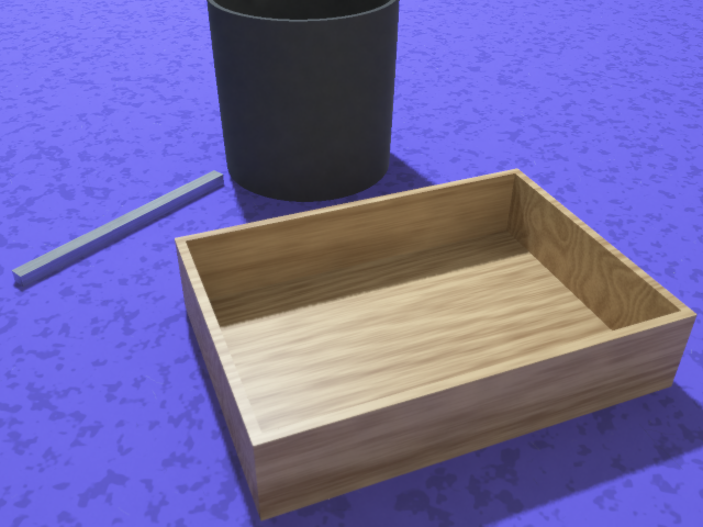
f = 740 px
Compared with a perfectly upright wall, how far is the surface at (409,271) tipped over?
90°

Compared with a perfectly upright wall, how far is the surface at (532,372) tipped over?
0°

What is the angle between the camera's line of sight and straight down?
54°

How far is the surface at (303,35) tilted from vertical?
0°

